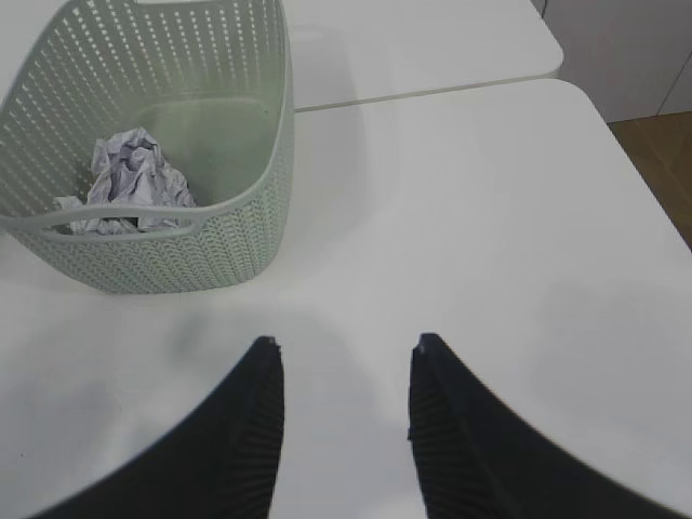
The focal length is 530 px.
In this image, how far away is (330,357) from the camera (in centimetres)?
29.6

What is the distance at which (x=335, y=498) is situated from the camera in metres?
0.255

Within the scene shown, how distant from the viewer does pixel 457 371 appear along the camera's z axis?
9.8 cm

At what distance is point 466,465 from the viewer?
2.91 inches

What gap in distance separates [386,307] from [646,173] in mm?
1121

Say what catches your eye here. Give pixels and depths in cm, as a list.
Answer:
- basket [217, 249]: 27.3 cm

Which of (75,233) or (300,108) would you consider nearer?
(75,233)

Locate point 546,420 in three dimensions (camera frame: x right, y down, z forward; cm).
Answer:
(10.1, 9.2, 27.2)

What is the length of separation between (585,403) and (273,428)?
22.6 cm

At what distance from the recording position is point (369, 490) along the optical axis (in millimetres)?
256

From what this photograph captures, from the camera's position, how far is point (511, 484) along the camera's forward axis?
6.5 centimetres

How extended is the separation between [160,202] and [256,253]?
0.069 meters

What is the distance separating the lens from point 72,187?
345 millimetres

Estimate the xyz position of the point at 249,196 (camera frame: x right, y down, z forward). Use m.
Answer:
(-0.046, -0.020, 0.248)

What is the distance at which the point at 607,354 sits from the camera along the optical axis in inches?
11.48

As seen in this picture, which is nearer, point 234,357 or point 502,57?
point 234,357

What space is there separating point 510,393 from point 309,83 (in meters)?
0.286

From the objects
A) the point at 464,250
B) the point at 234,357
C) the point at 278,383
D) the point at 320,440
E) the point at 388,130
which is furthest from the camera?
the point at 388,130
